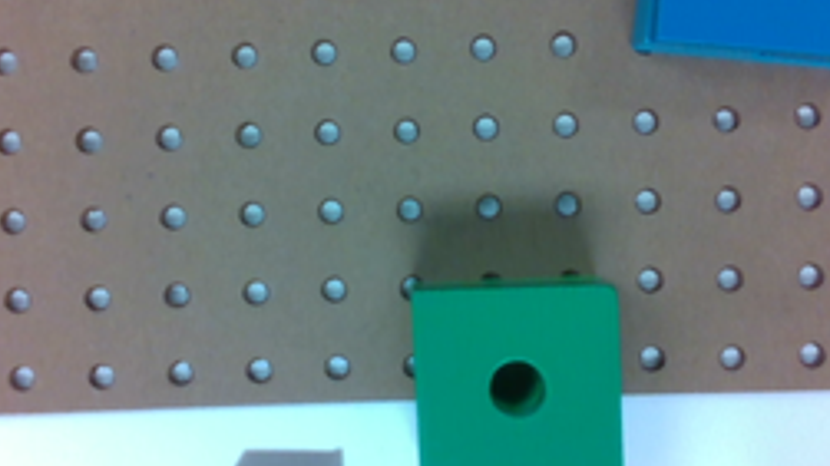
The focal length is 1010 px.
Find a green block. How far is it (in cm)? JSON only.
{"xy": [517, 358], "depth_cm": 28.8}
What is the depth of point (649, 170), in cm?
31.5
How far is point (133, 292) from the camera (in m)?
0.317
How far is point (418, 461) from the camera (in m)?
0.322
